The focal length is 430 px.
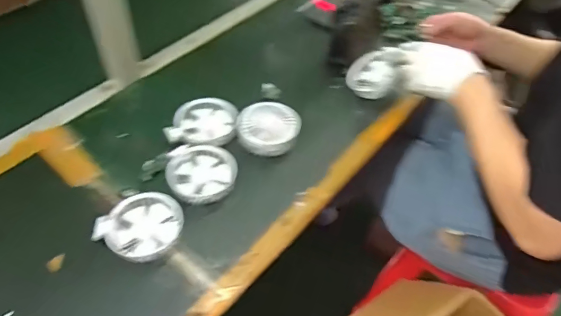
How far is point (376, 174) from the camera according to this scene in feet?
4.242

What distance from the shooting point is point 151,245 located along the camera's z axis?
541 mm

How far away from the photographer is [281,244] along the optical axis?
57.6 cm

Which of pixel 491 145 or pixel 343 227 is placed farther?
pixel 343 227

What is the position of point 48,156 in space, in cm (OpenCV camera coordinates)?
(-35.3, -0.2, 64.9)

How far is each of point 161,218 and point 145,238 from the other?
0.035 meters

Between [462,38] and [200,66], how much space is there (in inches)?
19.40

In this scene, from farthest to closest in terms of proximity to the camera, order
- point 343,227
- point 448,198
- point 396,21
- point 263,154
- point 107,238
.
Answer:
point 343,227 > point 396,21 > point 448,198 > point 263,154 > point 107,238

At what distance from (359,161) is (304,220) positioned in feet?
0.466

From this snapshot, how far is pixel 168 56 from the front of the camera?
0.829 metres

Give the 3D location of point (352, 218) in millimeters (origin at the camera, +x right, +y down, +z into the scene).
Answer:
(222, 185, 1310)

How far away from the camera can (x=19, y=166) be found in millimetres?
620

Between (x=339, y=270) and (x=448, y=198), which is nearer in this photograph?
(x=448, y=198)

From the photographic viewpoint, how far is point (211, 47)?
786 millimetres

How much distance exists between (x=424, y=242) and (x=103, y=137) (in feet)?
1.961

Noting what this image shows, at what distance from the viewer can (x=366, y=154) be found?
0.681m

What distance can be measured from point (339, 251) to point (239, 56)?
73.3cm

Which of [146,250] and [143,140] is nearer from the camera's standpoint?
[146,250]

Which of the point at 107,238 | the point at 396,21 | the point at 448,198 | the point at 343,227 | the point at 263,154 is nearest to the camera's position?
the point at 107,238

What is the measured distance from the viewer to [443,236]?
761 mm

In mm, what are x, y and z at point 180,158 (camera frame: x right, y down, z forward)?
(-146, 0, 620)

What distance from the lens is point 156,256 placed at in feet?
1.762

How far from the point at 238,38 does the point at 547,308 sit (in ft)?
2.572
